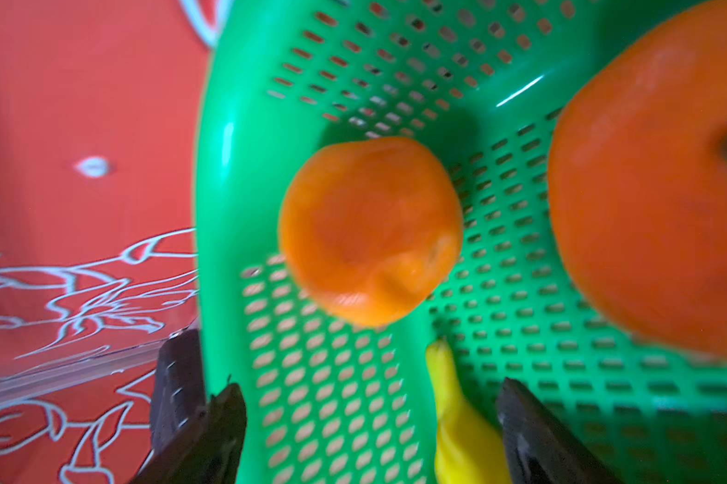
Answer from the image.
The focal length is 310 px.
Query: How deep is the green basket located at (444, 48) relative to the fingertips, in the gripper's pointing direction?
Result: 62 mm.
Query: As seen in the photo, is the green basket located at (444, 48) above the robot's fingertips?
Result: Yes.
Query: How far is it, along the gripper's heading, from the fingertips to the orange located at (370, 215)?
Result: 37 mm.
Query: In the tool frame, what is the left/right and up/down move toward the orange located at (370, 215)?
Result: 3 mm left / 41 mm up.
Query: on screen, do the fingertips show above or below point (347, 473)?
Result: Above.
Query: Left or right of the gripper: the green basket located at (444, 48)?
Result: Right.
